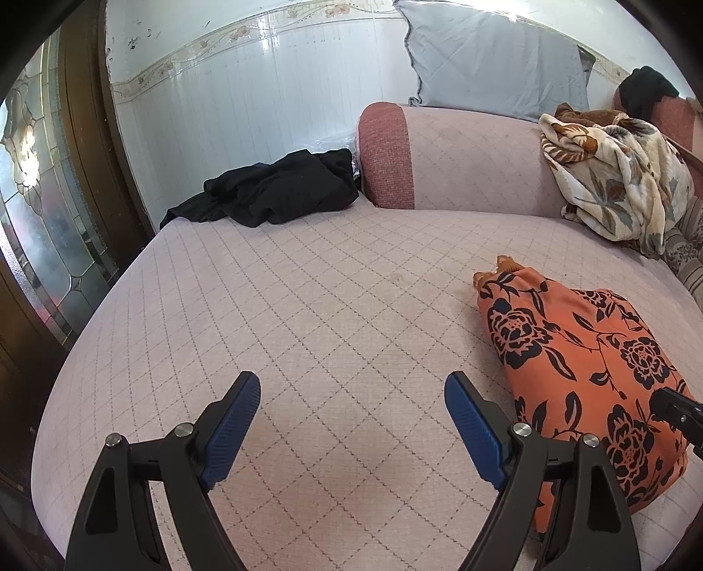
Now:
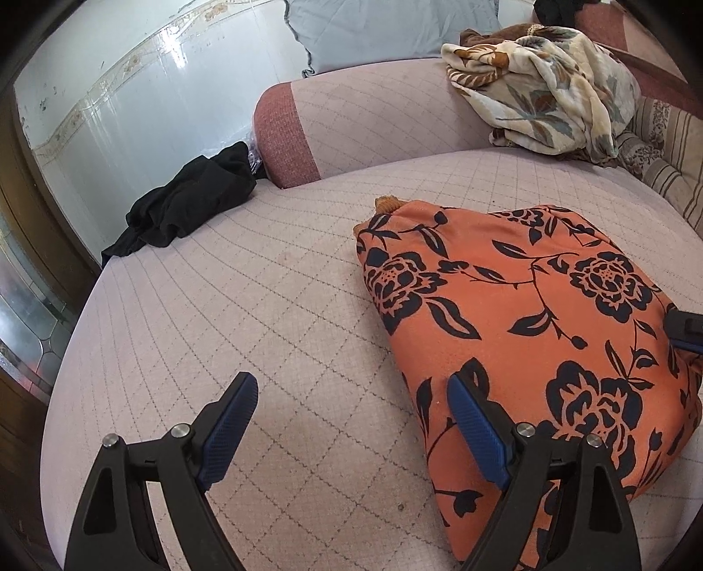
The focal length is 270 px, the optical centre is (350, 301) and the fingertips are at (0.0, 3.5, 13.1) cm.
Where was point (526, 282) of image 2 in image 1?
[595, 349]
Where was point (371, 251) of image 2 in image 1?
[498, 300]
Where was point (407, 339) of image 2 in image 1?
[532, 373]
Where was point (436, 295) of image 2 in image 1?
[549, 346]
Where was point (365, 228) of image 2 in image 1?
[494, 280]
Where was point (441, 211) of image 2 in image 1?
[544, 280]
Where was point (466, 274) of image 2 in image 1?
[562, 335]
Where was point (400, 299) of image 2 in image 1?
[526, 343]
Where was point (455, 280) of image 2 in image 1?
[557, 338]
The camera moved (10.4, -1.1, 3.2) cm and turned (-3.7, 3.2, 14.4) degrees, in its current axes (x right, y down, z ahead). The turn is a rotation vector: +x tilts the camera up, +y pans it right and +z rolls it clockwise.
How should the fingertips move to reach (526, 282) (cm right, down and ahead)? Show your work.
Same point in image 1: (595, 349)
Lens distortion: too large to triangulate
Depth ≈ 14.9 cm
Right of the camera ≈ 11.4 cm
Down from the camera ≈ -1.2 cm
Offset = (right, down, depth) - fingertips = (11.4, -1.2, 14.9) - (0.0, 3.5, 13.1) = (11.4, -4.7, 1.8) cm
Would closing now pinch that exact spot? no
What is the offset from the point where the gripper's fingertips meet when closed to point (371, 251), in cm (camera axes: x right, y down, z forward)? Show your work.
Same point in image 1: (498, 300)
Lens distortion: too large to triangulate
Depth ≈ 19.9 cm
Right of the camera = (x - centre x) · depth / focal length = (371 - 350) · 19.9 / 270 = 1.5 cm
Down from the camera = (y - centre y) · depth / focal length = (251 - 301) · 19.9 / 270 = -3.7 cm
Offset = (right, down, depth) - fingertips = (1.5, -3.7, 19.9) - (0.0, 3.5, 13.1) = (1.5, -7.2, 6.8) cm
Would closing now pinch that exact spot? no
